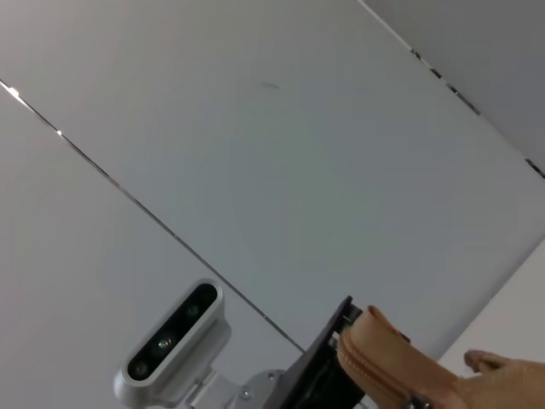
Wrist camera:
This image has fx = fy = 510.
Question: Need depth of pixel (53, 375) from the camera. Answer in m.
Answer: Approx. 0.689 metres

Question: How far away from the viewer does pixel (226, 157) sit? Answer in m.
Answer: Approx. 0.710 metres

Question: i need the depth for pixel (61, 32)
Answer in m.
Answer: Approx. 0.691 metres

Question: What's the z-distance of pixel (462, 271) from the camera? Answer in m.
Answer: Approx. 0.740 metres

Question: Tell me how far into the scene pixel (4, 297) sits, measured from the camera. Answer in m.
Answer: Approx. 0.683 metres

